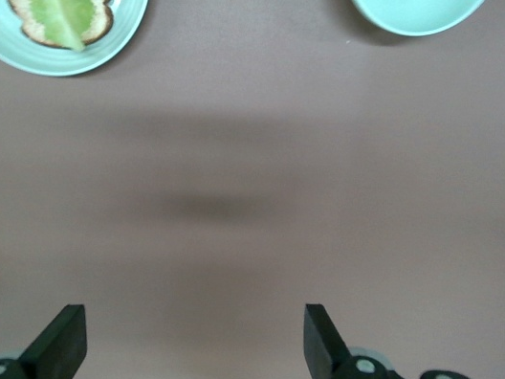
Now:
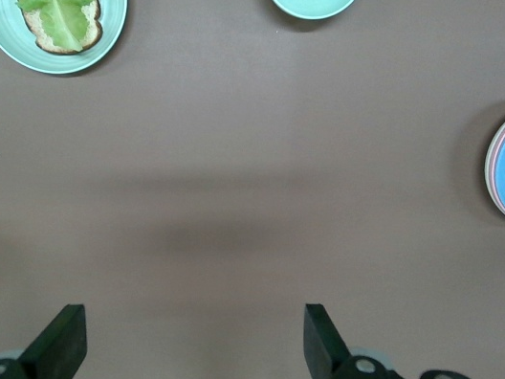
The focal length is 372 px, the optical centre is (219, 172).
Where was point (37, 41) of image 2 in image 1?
[23, 27]
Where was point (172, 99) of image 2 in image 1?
[199, 118]
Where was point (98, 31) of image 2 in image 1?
[108, 20]
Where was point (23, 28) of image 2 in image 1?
[4, 7]
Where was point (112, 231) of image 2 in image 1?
[110, 271]
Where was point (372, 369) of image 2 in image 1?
on the gripper
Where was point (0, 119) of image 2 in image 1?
out of view
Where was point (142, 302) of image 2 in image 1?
[141, 352]
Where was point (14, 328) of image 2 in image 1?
out of view
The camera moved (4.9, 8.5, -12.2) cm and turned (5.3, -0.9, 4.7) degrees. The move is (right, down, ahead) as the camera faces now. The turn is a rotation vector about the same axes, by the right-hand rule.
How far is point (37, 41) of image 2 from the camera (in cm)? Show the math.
In image 1: (23, 27)
Lens distortion: small
With the camera's turn undone = (23, 27) rotated by (-5.3, 0.9, -4.7) degrees = (26, 82)
Parallax in y = 82 - 41 = 41 px
Pixels from centre = 82 - 172 = -90 px
Depth = (focal length * move down - pixels from centre * move ahead) / parallax = (372 * 8.5 - (-90) * (-12.2)) / 41 = (3162 - 1098) / 41 = 2064 / 41 = 50.3 cm
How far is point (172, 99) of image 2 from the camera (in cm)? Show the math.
In image 1: (199, 118)
Lens distortion: small
With the camera's turn undone = (199, 118) rotated by (-5.3, 0.9, -4.7) degrees = (202, 154)
Parallax in y = 154 - 99 = 55 px
Pixels from centre = 154 - 172 = -18 px
Depth = (focal length * move down - pixels from centre * move ahead) / parallax = (372 * 8.5 - (-18) * (-12.2)) / 55 = (3162 - 219.6) / 55 = 2942.4 / 55 = 53.5 cm
